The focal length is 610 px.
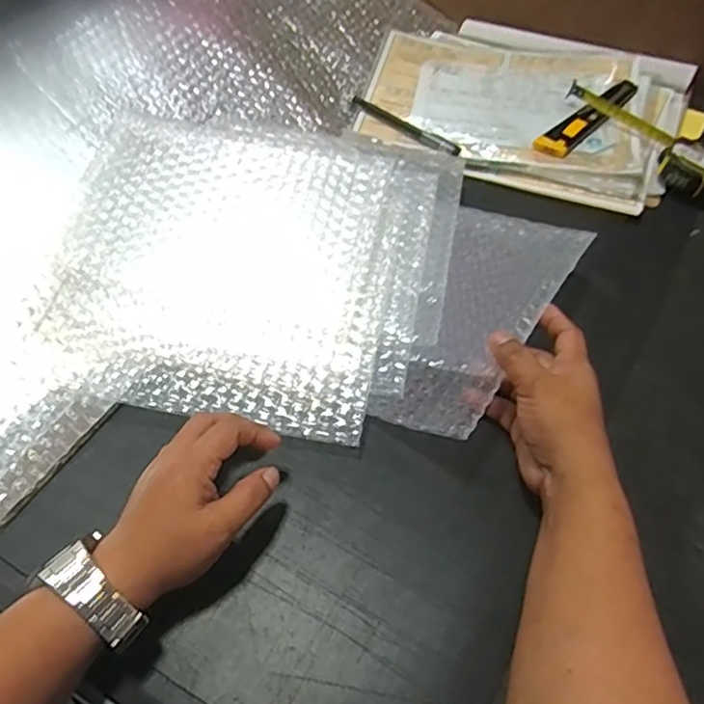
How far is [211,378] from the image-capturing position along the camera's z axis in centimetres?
44.4

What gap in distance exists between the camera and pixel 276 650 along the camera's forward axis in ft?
1.16

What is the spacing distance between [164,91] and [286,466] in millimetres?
410

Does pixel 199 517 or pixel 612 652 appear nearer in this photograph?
pixel 612 652

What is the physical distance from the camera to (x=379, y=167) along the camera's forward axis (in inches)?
21.20

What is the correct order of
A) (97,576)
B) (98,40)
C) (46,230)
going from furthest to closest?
(98,40)
(46,230)
(97,576)

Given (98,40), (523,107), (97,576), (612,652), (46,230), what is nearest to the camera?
(612,652)

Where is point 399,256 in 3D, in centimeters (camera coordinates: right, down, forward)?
(4.0, -8.0, 50.9)

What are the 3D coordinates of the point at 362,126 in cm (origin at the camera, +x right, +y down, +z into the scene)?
(1.1, -24.2, 65.6)

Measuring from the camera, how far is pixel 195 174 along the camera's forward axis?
0.52 m

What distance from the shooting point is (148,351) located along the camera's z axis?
451 mm

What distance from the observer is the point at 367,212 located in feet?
1.67

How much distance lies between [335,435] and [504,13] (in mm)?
631

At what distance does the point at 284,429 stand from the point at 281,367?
48mm

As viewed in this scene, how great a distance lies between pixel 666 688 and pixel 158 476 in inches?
11.06

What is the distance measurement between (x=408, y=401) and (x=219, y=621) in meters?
0.19

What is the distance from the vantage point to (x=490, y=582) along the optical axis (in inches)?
14.61

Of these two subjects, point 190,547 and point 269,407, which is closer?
point 190,547

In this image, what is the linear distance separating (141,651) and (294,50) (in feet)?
2.02

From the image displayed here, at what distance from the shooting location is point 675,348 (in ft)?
1.62

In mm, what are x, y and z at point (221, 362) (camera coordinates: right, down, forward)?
(-96, 7, 449)

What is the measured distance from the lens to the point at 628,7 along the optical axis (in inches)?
27.55

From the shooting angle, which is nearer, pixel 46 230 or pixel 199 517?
pixel 199 517
